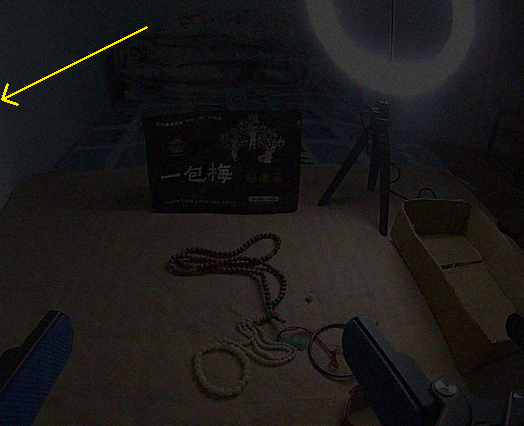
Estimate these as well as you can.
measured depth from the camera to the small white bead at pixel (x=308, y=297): 14.8 inches
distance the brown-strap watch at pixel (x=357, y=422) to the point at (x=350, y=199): 15.6 inches
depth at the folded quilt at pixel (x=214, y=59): 41.5 inches
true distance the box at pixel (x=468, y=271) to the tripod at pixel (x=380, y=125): 10.2 inches
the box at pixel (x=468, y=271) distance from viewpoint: 16.7 inches
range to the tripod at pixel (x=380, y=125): 18.3 inches
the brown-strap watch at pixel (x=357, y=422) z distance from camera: 9.8 inches
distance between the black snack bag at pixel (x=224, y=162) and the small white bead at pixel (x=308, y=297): 9.3 inches
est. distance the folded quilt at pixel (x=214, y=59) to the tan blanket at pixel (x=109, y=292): 37.4 inches
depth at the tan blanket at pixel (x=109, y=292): 13.9 inches
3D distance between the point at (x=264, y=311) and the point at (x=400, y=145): 28.0 inches
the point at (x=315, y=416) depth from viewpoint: 10.1 inches
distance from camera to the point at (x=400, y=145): 34.0 inches
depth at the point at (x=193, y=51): 40.3 inches
